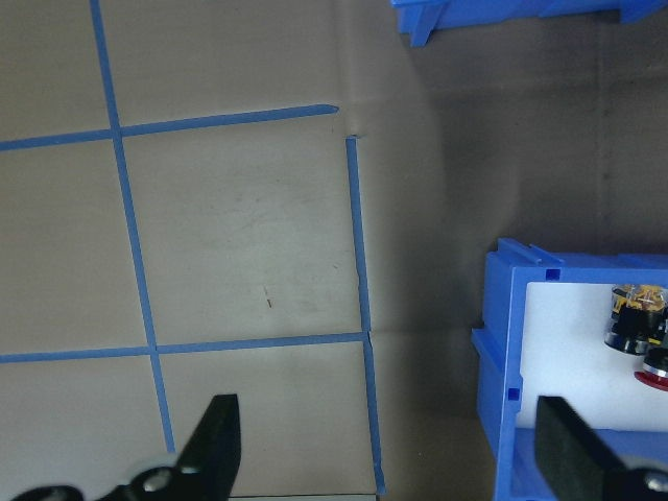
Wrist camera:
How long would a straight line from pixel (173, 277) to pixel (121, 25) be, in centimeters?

Close to 25.8 cm.

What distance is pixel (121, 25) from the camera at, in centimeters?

47.6 cm, roughly.

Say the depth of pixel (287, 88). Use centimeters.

I'd estimate 47.4 cm.

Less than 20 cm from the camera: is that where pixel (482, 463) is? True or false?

false

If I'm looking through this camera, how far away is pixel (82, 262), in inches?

Roughly 20.8 in.

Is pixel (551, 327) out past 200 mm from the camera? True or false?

true

